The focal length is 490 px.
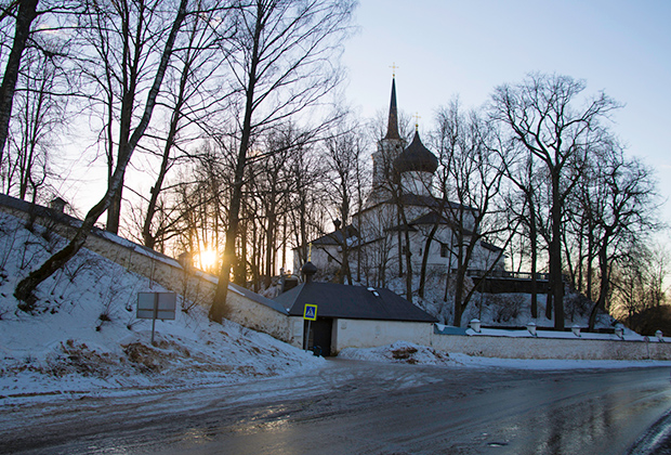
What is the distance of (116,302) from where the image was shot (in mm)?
11969

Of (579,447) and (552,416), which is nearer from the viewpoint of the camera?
(579,447)

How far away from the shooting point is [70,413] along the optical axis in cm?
695

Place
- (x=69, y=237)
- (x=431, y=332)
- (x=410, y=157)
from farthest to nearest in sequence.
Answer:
(x=410, y=157), (x=431, y=332), (x=69, y=237)

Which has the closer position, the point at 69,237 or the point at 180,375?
the point at 180,375

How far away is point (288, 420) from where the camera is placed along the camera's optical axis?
7254mm

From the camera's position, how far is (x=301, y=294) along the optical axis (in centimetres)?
2491

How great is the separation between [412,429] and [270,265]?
103ft

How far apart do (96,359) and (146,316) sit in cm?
172

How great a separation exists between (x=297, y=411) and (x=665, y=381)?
15.6 metres

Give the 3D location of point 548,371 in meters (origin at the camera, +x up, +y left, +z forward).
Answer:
(-6.47, -9.59, 22.16)

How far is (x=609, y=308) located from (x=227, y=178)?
54.7m

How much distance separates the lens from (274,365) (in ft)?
44.1

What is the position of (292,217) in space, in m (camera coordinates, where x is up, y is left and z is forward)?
(0.80, 3.34, 38.41)

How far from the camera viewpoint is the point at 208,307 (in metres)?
15.5

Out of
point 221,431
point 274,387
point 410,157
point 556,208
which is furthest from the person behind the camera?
point 410,157

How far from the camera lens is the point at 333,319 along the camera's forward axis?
24.6 meters

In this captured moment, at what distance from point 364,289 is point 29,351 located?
67.0 feet

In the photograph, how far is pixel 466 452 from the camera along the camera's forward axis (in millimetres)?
5891

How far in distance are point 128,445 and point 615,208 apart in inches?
1425

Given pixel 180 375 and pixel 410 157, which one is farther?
pixel 410 157

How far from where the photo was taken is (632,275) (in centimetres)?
3747

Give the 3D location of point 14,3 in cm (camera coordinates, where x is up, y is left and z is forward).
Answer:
(398, 572, 876)
